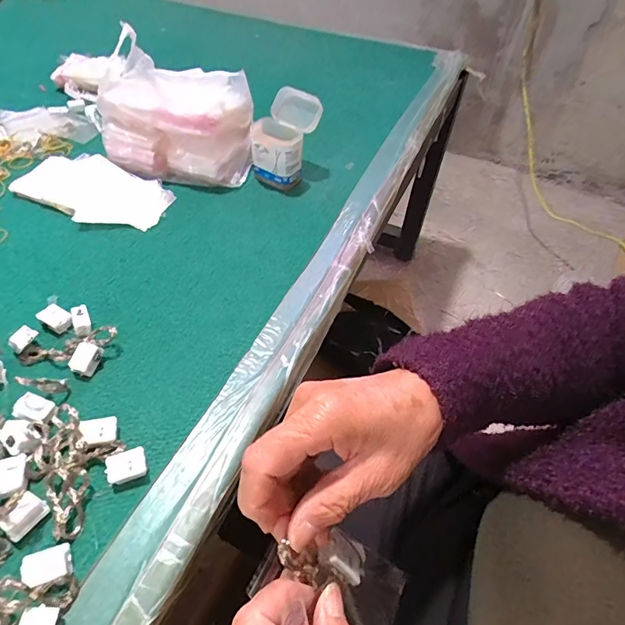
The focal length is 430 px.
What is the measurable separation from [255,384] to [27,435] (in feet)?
0.587

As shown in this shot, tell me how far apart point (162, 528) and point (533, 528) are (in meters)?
0.245

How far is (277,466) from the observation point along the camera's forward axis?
212mm

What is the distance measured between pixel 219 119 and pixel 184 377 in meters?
0.340

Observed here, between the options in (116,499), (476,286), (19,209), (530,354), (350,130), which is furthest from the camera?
(476,286)

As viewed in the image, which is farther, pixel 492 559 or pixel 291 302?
pixel 291 302

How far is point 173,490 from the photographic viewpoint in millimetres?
326

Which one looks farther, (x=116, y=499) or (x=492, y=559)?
(x=116, y=499)

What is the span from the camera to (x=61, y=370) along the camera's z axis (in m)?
0.387

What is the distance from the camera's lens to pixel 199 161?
557 millimetres

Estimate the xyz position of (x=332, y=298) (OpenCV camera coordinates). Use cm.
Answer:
(2.2, -1.5, 47.0)

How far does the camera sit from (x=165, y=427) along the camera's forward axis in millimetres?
360

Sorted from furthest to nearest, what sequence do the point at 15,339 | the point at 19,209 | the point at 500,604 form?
the point at 19,209 → the point at 15,339 → the point at 500,604

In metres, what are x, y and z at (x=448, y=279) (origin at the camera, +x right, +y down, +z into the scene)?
(0.426, -0.105, 1.361)

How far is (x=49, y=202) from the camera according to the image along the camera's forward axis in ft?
1.738

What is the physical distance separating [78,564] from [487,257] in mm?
1373

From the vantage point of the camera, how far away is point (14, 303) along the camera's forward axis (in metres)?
0.437

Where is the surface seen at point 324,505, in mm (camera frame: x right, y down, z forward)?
(6, 101, 227)

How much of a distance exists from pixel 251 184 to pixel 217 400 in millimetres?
335

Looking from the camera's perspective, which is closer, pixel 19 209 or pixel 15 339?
pixel 15 339

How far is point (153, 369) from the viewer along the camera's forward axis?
0.395 meters

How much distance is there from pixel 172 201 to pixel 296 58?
0.480m

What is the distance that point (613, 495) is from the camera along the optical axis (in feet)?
0.691
